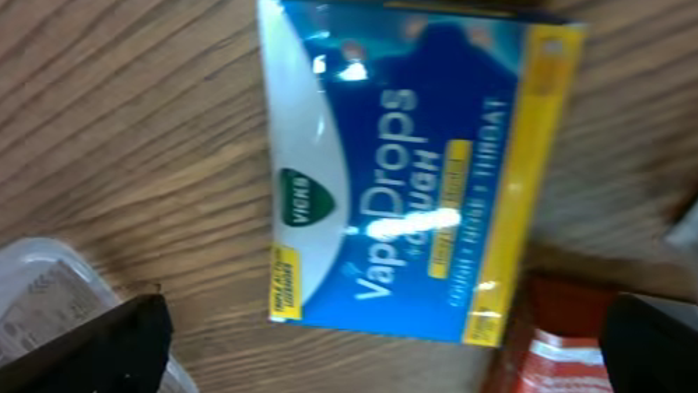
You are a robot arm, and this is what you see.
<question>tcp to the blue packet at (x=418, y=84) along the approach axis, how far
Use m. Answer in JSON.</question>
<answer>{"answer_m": 0.043}</answer>
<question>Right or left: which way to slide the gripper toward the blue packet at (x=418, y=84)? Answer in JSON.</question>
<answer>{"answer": "right"}</answer>
